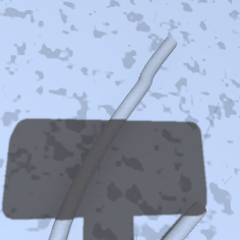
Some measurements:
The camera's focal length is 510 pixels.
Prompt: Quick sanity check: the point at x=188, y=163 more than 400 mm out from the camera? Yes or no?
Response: No

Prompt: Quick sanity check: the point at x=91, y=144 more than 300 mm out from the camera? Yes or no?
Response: No

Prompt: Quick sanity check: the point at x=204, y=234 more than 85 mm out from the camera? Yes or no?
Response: Yes

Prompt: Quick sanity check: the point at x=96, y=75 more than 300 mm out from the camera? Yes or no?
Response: No

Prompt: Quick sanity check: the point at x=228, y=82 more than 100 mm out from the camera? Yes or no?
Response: Yes

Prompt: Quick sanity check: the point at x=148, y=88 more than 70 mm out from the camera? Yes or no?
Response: Yes

